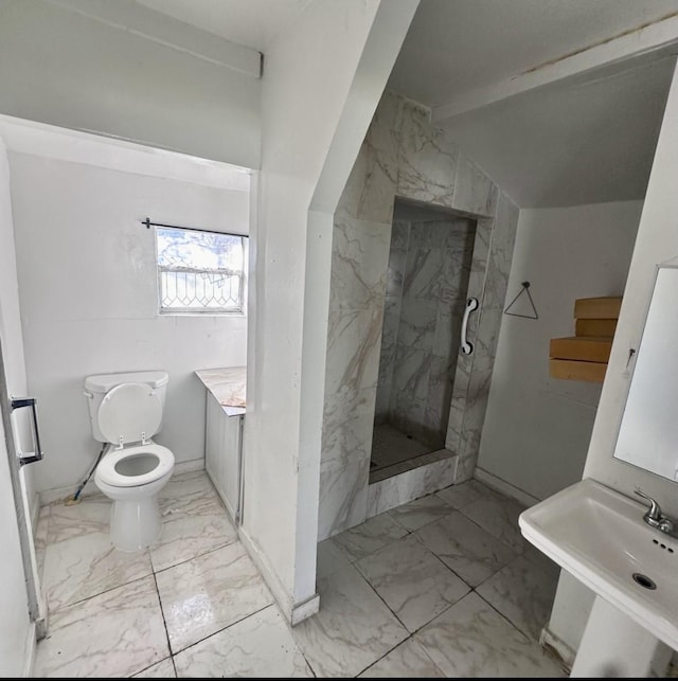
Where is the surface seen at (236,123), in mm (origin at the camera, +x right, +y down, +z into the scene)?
(-420, -891, 1415)

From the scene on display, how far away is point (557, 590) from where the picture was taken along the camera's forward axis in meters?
1.39

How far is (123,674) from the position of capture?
1168mm

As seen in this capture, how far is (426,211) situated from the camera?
257cm

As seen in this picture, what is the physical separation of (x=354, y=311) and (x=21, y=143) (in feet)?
6.02

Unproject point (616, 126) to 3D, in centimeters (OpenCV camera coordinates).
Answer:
(123, -95, 153)

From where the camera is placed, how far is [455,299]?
9.37ft

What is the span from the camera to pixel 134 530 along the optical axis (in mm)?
1809

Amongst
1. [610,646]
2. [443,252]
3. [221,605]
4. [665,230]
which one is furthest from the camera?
[443,252]

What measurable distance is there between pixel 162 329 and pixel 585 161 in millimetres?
2647

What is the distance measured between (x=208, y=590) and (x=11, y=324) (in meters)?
1.56

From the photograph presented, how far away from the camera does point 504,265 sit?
7.87 ft

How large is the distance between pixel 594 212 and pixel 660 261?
44.2 inches

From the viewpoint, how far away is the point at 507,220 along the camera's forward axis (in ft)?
7.61

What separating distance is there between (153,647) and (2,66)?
6.61 feet

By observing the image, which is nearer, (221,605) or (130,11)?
(130,11)

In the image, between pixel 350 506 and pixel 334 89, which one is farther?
pixel 350 506

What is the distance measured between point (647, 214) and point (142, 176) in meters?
2.48

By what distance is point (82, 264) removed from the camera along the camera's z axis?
2008 millimetres

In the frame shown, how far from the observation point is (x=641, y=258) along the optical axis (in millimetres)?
1128

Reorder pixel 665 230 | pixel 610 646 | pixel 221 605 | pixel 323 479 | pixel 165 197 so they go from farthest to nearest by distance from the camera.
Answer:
pixel 165 197
pixel 323 479
pixel 221 605
pixel 665 230
pixel 610 646

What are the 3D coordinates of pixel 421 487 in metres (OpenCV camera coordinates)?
(0.57, 1.02, 2.39)

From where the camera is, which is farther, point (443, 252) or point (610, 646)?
point (443, 252)
